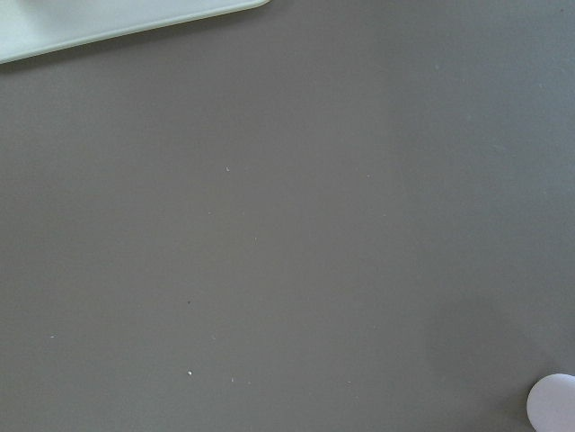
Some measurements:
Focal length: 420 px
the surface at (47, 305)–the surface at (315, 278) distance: 9.3 in.
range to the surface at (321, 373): 14.2 in.
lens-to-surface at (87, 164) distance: 14.7 in.
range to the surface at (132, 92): 14.8 in.
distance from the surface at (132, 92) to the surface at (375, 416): 14.0 in.
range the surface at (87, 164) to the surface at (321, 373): 10.9 in.
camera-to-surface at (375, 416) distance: 14.2 in.
